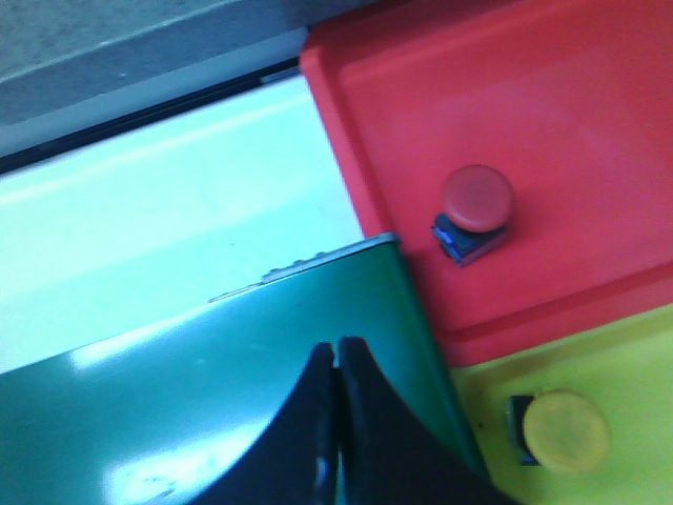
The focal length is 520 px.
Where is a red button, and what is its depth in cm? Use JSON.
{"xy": [477, 192], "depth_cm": 27.4}
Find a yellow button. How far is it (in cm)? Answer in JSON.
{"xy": [566, 430], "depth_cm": 23.8}
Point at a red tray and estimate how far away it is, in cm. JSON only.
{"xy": [550, 92], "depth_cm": 36.9}
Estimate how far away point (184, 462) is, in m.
0.263
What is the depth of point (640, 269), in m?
0.324
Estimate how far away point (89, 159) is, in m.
0.407
